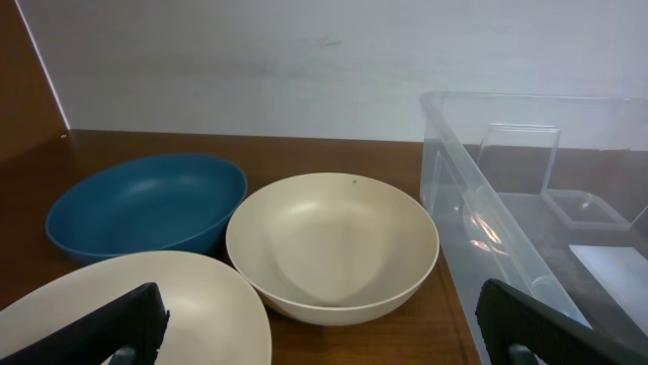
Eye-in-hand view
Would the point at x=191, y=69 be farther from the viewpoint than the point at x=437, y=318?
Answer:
Yes
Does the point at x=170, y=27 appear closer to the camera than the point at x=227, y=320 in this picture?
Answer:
No
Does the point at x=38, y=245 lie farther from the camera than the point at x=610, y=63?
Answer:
No
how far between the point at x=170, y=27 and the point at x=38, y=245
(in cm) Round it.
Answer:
38 centimeters
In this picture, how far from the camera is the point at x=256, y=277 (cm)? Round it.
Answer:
29 centimeters
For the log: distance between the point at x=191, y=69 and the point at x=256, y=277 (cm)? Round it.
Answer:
44 centimeters
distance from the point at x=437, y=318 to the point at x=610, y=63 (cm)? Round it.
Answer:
54 centimeters
